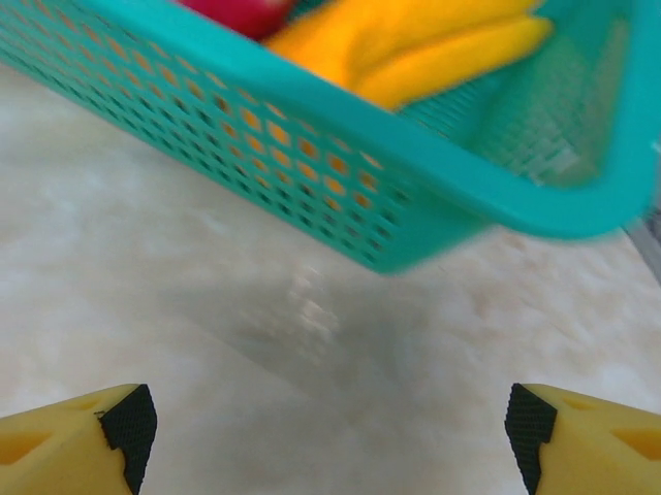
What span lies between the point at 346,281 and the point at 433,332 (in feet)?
0.15

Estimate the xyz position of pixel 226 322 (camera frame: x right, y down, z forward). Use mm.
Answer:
(-43, 29, 169)

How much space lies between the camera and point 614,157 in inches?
4.07

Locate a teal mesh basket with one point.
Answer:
(310, 175)

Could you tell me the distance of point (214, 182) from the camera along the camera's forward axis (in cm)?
20.4

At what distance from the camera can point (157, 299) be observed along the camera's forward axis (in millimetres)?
169

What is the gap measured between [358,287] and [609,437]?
5.05 inches

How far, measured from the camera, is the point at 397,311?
0.19m

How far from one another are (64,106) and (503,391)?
25.8 cm

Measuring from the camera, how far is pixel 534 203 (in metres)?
0.09

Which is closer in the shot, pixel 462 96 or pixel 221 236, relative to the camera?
pixel 221 236

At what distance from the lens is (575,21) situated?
0.23 meters

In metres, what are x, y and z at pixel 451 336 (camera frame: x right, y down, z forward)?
(0.055, 0.039, 0.185)

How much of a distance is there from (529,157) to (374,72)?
0.264 feet

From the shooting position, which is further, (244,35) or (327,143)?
(244,35)

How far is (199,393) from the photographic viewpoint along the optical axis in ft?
0.50

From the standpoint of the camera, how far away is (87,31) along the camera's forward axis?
0.13 metres

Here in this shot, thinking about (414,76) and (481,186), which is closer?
(481,186)
